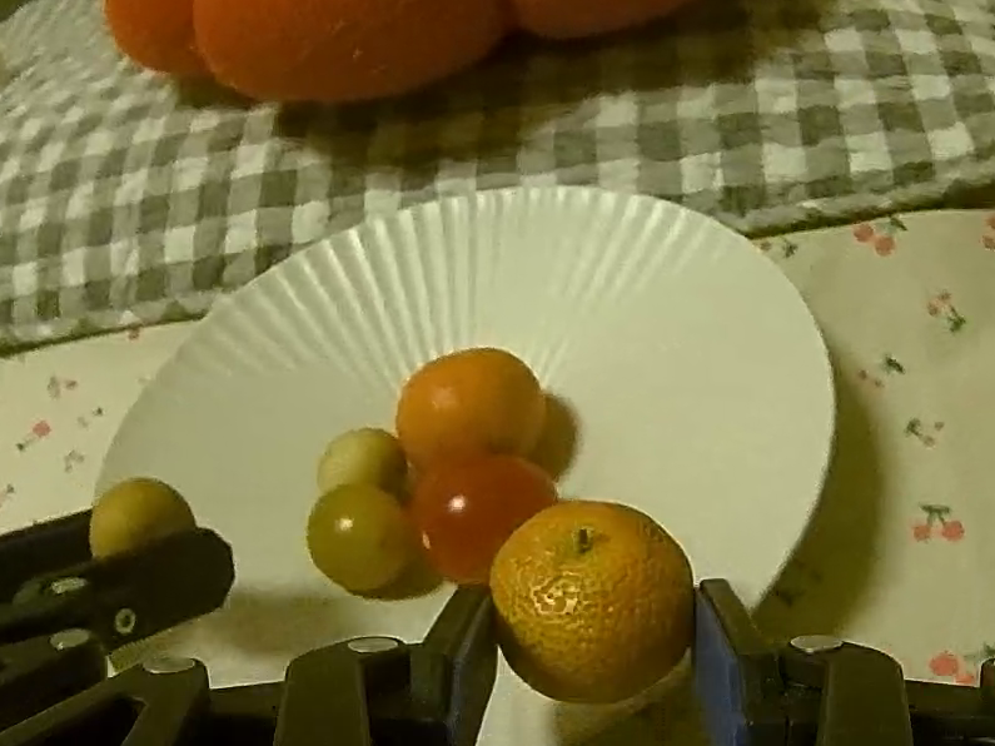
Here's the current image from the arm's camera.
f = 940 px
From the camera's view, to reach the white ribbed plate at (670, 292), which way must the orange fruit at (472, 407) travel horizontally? right
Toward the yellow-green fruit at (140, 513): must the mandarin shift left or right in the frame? left
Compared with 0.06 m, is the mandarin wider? no
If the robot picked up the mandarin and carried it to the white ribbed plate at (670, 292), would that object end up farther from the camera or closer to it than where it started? farther
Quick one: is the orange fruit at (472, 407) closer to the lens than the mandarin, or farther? farther
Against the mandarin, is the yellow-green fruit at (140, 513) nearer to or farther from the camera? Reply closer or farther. farther
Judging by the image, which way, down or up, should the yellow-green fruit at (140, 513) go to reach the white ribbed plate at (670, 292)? up
